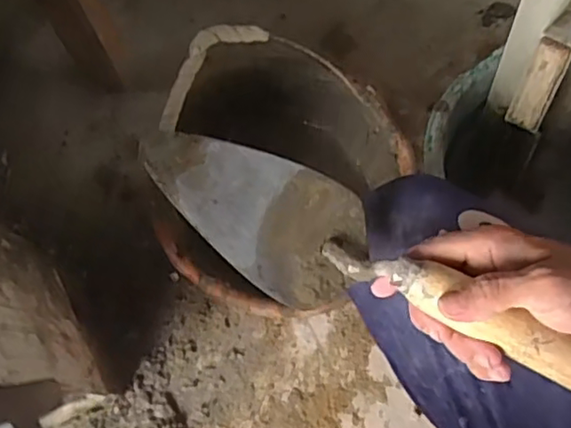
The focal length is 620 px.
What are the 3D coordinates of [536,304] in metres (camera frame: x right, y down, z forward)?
(0.139, 0.050, 0.337)

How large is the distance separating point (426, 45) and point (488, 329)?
561 mm

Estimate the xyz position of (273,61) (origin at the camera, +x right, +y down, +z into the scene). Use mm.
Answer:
(-12, -152, 620)

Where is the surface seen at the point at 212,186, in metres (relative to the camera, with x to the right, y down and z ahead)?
(-0.047, -0.017, 0.401)

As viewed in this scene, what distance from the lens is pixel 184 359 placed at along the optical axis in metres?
0.704

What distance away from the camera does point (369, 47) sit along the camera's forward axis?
819 mm

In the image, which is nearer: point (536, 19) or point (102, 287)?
point (536, 19)

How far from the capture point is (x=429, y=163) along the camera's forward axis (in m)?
0.586

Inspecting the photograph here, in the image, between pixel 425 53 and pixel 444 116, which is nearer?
pixel 444 116

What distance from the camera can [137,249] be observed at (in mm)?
760

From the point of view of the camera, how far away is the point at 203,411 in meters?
0.689

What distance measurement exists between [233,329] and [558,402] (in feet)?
1.298

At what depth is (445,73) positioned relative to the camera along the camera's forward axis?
807mm

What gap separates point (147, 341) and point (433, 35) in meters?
0.544

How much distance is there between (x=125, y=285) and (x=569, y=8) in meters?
0.548

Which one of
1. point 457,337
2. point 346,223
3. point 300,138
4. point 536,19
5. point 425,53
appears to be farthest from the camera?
point 425,53

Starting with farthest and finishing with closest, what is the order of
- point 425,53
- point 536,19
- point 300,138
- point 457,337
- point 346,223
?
1. point 425,53
2. point 300,138
3. point 536,19
4. point 346,223
5. point 457,337

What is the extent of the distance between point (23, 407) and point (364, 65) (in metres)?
0.584

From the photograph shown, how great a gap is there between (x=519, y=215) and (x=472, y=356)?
33.3 centimetres

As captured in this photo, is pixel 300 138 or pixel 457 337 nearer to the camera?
pixel 457 337

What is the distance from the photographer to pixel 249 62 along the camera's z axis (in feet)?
2.014

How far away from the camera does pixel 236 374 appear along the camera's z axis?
2.297 feet

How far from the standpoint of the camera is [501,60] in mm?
615
